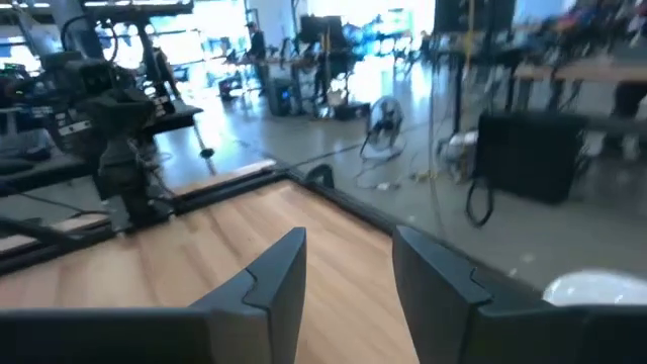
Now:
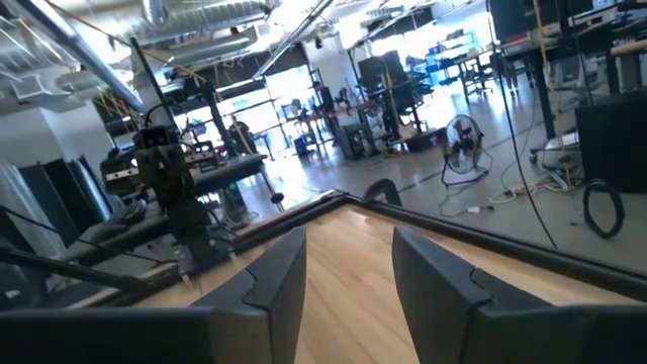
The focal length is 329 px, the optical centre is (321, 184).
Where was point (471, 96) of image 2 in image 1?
[398, 76]
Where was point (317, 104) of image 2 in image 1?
[249, 48]
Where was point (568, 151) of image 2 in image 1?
[466, 149]
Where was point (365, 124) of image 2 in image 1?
[296, 81]
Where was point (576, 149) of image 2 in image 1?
[473, 148]
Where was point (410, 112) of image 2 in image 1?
[342, 79]
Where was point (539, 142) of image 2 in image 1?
[446, 134]
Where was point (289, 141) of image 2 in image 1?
[212, 79]
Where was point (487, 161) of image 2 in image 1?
[402, 143]
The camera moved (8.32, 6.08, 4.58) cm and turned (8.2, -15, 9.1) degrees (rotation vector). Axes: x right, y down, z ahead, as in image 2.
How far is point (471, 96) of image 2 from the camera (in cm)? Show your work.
Same point in image 1: (398, 76)
Lens distortion: small
With the camera's turn undone = (398, 76) rotated by (-8.2, 15, -9.1) degrees = (475, 100)
Parallax in x = 475 - 471 = 4 px, too small to triangulate
Depth ≈ 486.7 cm
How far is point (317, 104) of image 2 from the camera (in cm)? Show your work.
Same point in image 1: (249, 48)
Lens distortion: small
With the camera's turn undone = (249, 48) rotated by (-8.2, 15, -9.1) degrees = (322, 109)
Parallax in x = 322 - 317 = 5 px, too small to triangulate
Depth ≈ 570.2 cm
